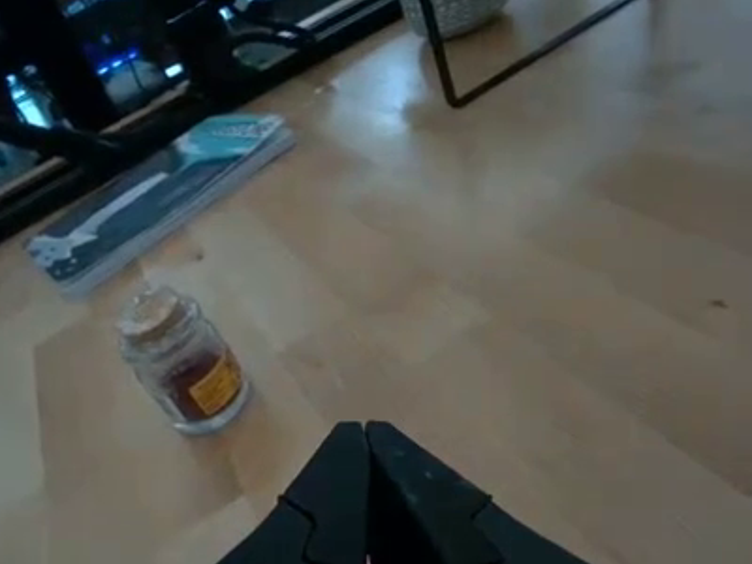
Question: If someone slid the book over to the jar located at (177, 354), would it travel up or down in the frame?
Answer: Down

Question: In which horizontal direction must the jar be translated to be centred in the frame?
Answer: Right

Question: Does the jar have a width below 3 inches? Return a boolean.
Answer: True

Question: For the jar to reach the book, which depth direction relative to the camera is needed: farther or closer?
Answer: Farther

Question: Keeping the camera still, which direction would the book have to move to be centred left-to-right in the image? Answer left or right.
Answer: Right

